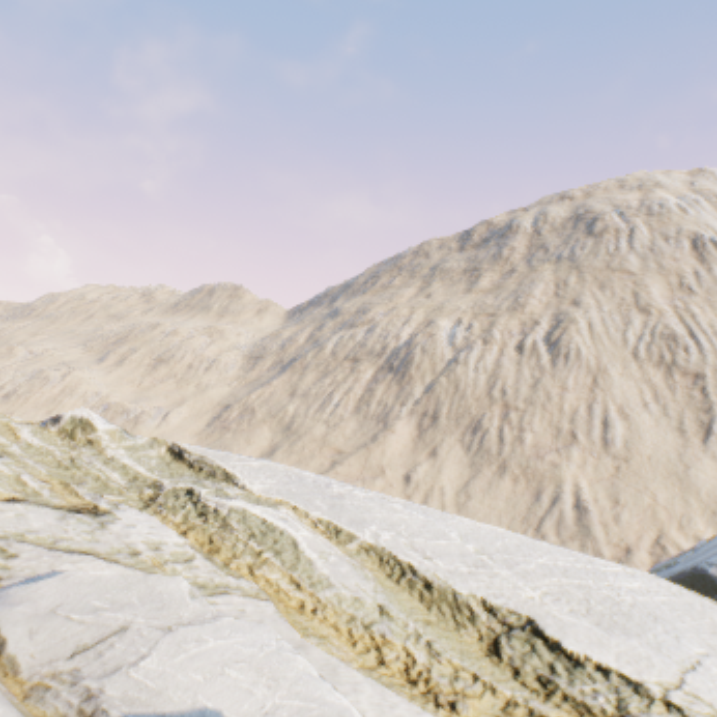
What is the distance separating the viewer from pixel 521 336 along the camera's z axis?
6310 centimetres

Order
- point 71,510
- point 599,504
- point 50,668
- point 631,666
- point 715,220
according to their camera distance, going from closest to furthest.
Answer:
1. point 50,668
2. point 71,510
3. point 631,666
4. point 599,504
5. point 715,220

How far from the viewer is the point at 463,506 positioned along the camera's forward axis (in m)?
46.0

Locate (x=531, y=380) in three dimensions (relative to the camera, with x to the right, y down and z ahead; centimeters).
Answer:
(1329, 133, 5705)

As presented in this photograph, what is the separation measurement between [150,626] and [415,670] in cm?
573

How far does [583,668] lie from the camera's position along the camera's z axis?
39.8 feet

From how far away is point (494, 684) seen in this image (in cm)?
1181

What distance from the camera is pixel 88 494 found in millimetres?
12102

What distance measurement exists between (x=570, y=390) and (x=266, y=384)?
2957cm

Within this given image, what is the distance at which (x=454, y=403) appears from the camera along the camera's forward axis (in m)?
56.7

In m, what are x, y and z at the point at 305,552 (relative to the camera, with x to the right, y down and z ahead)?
(-1.08, 3.46, 12.71)

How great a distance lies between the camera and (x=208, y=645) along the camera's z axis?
7275 mm

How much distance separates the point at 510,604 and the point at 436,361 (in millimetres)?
49725

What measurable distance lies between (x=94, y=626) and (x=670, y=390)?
172 feet

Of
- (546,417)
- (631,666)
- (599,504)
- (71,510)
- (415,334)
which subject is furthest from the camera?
(415,334)

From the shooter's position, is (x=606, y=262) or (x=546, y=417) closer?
(x=546, y=417)

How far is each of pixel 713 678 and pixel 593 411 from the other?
132 ft

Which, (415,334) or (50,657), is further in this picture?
(415,334)

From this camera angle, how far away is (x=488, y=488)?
155ft

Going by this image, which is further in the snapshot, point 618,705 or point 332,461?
point 332,461

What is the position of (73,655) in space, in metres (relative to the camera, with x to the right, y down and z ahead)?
(-2.94, 3.00, 6.84)

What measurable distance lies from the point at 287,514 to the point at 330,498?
161 centimetres

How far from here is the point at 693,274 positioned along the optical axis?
218 feet
